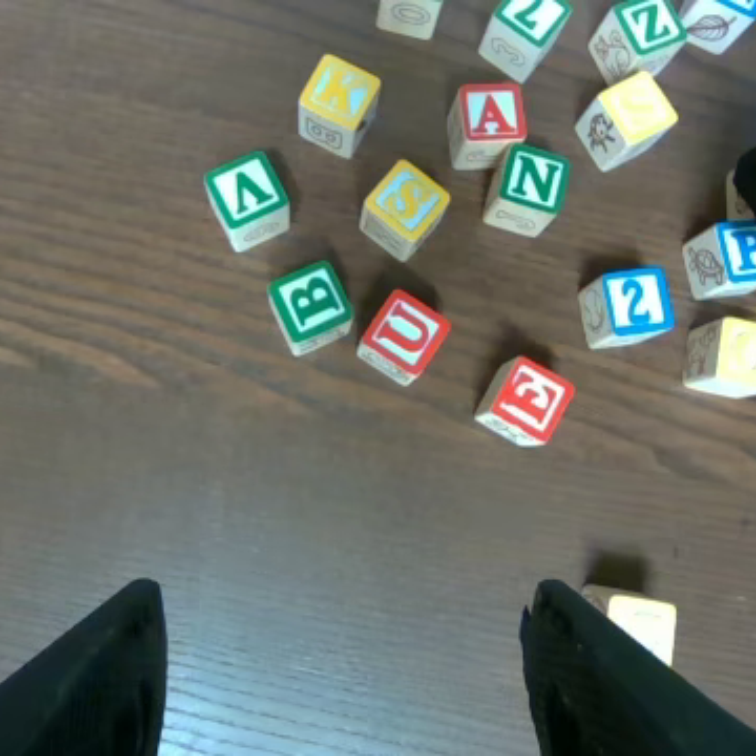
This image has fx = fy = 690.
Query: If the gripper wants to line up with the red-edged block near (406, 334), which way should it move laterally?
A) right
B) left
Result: A
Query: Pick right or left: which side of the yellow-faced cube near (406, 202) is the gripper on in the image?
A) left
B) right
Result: A
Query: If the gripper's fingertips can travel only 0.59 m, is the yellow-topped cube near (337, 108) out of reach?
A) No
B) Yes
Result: A
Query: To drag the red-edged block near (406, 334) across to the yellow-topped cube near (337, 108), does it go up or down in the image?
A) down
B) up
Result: B
